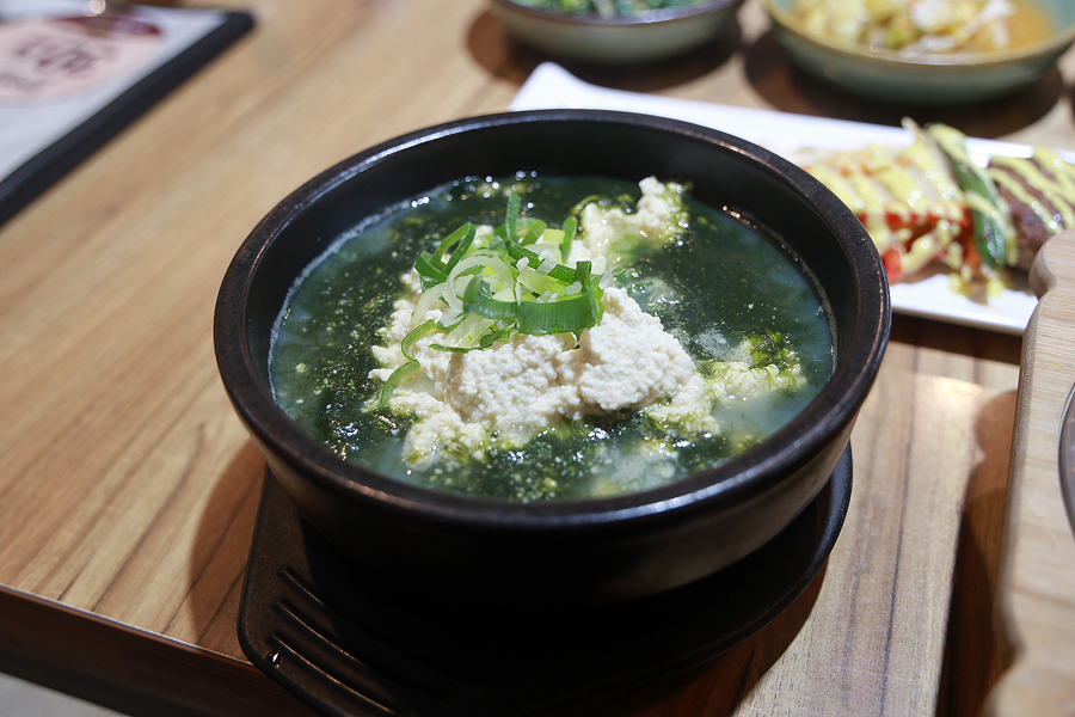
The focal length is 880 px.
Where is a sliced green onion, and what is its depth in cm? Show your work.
Location: (557, 316)
Opposite edges: (518, 320), (595, 311)
Size in pixels = √((595 - 518)² + (320 - 311)²) = 78 px
Physical size ≈ 2.2 cm
Distance from the camera = focal length · physical size / size in pixels = 880 · 2.2 / 78 = 24.8 cm
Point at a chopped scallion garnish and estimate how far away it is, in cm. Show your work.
Location: (499, 289)
Opposite edges: (401, 342), (588, 263)
Size in pixels = √((588 - 401)² + (342 - 263)²) = 203 px
Physical size ≈ 6.1 cm
Distance from the camera = focal length · physical size / size in pixels = 880 · 6.1 / 203 = 26.4 cm
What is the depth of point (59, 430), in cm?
32.8
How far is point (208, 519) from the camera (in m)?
0.294
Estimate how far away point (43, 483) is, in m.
0.311
